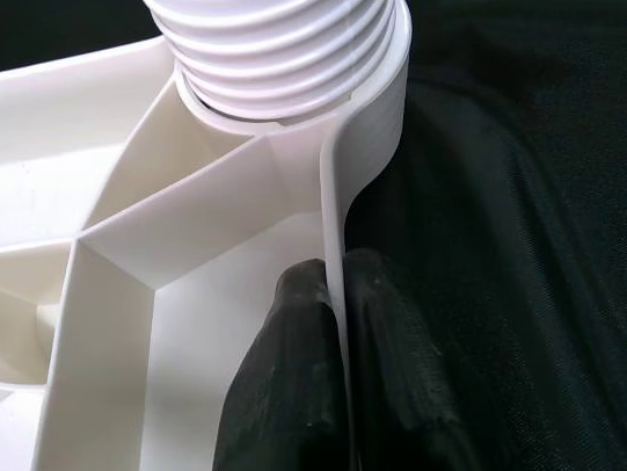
[INFO] sensor-to-pixel (352,327) distance: 7 centimeters
[INFO] camera range to pixel (399,146): 14 centimeters
[INFO] distance from camera to pixel (278,296): 8 centimeters
